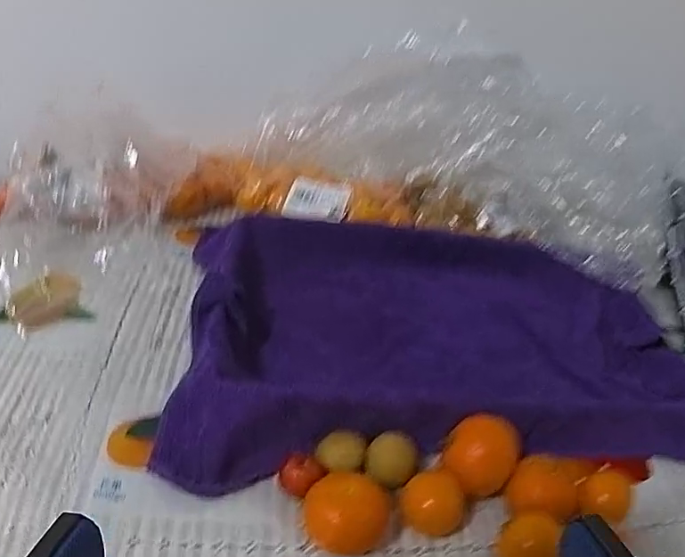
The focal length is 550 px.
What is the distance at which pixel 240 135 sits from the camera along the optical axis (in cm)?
55.3

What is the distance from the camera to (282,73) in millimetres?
542

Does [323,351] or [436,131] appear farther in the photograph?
[436,131]

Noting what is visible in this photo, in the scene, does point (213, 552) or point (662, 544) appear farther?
point (662, 544)

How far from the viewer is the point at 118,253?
42.5 centimetres

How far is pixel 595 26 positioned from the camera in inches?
20.51

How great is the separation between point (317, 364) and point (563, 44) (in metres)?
0.455

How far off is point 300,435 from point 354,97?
37.7 centimetres

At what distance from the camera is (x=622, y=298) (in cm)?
42.9

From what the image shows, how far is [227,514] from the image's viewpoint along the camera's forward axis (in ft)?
0.790

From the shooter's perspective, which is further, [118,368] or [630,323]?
[630,323]

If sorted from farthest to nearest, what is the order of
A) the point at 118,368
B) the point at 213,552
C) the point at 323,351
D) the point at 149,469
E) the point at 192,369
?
the point at 323,351 > the point at 118,368 > the point at 192,369 > the point at 149,469 > the point at 213,552

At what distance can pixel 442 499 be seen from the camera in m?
0.238

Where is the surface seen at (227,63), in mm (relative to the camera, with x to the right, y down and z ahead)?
(-116, -226, 533)

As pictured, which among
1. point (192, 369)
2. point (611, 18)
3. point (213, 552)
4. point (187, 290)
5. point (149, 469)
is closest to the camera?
point (213, 552)

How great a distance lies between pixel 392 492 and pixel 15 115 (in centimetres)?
57.0

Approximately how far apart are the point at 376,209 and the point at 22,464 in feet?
1.199

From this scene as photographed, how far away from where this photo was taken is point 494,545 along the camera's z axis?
0.244 metres

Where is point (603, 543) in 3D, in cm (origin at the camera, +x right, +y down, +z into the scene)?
(5.0, 4.8, 8.6)

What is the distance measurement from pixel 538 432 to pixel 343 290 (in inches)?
7.27

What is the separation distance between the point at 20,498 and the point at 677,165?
76.6cm

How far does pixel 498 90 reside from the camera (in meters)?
0.528

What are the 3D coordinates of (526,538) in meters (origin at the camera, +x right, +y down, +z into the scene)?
(0.086, 0.117, 0.221)
